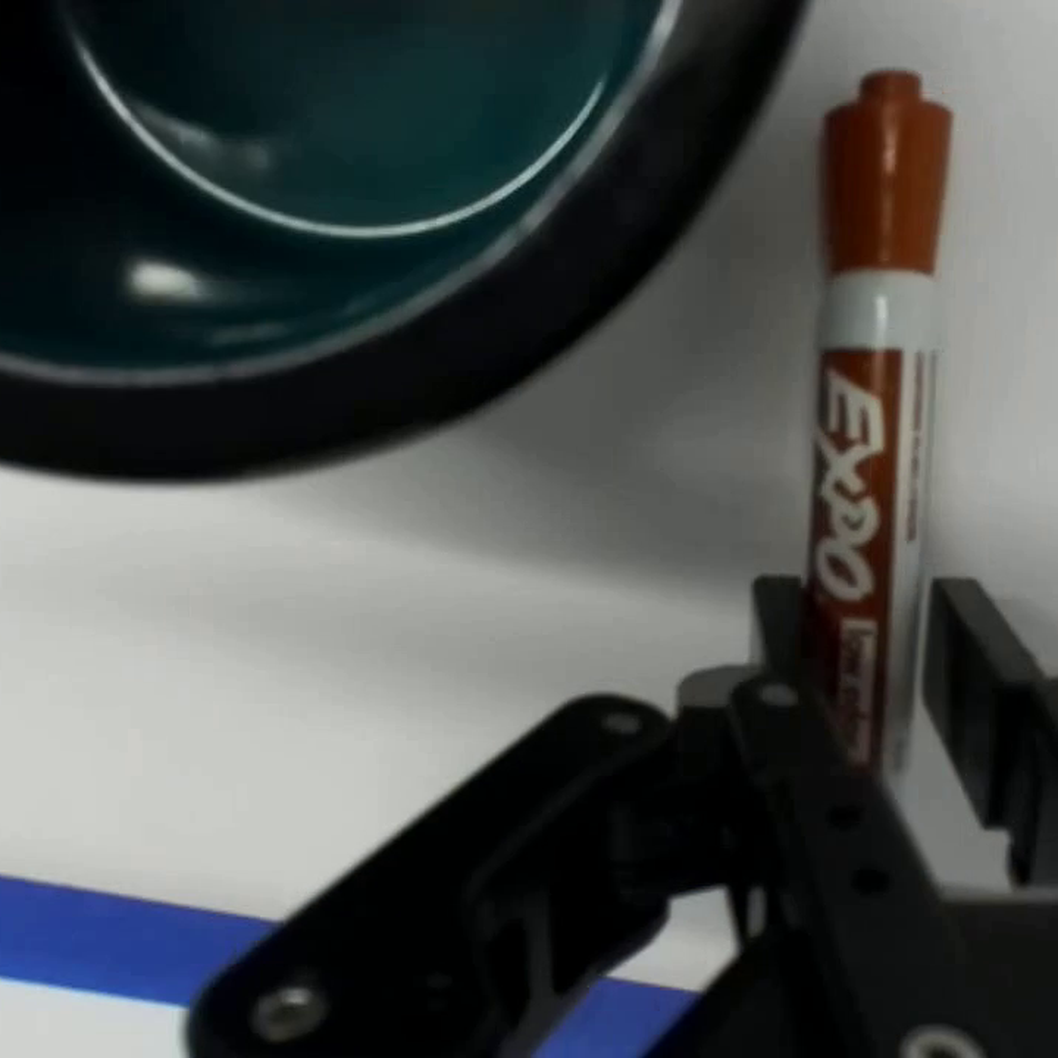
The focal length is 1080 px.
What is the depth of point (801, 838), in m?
0.094
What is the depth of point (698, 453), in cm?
17.9
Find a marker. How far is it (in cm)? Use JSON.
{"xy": [885, 134], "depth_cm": 14.8}
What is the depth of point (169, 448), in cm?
8.6
